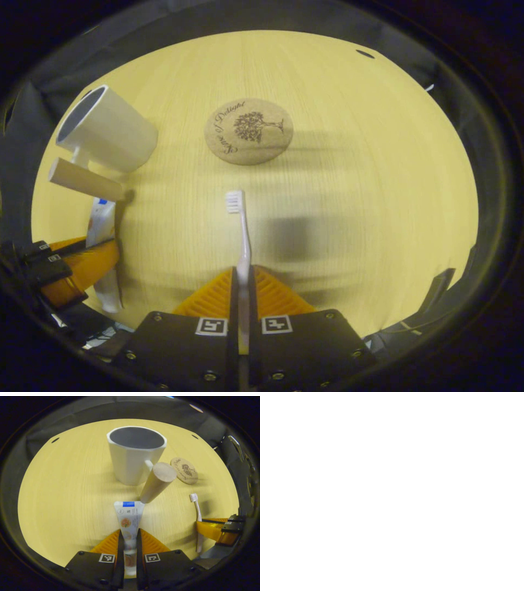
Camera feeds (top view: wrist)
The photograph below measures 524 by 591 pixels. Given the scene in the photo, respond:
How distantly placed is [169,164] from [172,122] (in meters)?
0.067

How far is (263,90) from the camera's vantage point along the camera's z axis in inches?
7.30

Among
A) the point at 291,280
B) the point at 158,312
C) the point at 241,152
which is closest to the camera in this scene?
the point at 158,312

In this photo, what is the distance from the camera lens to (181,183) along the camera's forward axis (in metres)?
0.161

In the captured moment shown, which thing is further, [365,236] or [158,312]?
[365,236]

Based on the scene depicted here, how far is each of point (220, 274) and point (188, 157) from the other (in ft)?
0.436

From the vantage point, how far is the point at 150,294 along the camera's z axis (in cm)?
13.5

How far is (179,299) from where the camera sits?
5.30 inches

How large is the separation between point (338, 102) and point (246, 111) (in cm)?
12.3

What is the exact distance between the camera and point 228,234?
0.150 meters

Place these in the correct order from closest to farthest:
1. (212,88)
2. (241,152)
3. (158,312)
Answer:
(158,312)
(241,152)
(212,88)

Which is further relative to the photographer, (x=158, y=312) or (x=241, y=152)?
(x=241, y=152)

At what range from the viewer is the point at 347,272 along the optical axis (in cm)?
13.9

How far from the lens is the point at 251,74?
195 mm

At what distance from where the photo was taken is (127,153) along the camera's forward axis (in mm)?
136

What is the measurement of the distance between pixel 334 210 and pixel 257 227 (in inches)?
2.90

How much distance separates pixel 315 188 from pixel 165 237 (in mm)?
155

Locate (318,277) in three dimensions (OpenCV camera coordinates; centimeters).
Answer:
(5.4, 8.4, 13.9)

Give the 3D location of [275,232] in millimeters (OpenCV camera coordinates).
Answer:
(12, 36, 149)

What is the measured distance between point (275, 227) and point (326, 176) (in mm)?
73

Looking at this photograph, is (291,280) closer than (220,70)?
Yes

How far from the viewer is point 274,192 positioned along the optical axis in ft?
0.515

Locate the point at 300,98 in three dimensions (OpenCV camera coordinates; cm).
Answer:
(5.1, -13.5, 18.1)
